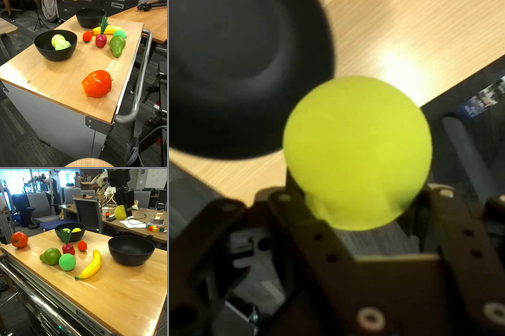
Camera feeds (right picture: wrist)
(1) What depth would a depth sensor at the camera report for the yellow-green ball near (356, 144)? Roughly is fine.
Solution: About 5 inches
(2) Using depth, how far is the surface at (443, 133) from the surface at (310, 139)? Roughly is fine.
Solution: About 43 inches
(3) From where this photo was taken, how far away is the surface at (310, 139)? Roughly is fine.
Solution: About 5 inches
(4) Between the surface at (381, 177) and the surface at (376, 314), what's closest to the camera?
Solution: The surface at (376, 314)
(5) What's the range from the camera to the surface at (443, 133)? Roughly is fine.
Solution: About 45 inches
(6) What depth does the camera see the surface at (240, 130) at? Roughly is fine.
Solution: About 11 inches
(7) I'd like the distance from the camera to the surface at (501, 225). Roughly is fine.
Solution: About 5 inches
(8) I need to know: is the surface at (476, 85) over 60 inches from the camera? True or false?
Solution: False
